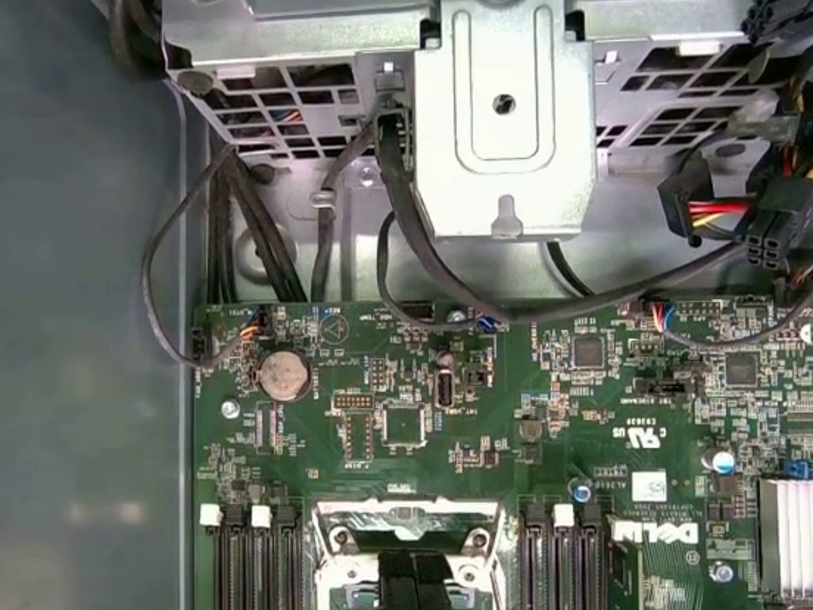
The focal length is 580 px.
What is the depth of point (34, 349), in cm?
14.7
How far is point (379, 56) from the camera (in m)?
0.165
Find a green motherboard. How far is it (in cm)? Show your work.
Position in the image: (583, 458)
Endpoints: (194, 490), (761, 493)
Span in pixels = sqrt((761 - 194)^2 + (493 - 490)^2) = 567 px
Physical span: about 22.7 cm
Depth = focal length * physical span / span in pixels = 580 * 22.7 / 567 = 23.2 cm
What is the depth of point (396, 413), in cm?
23.8
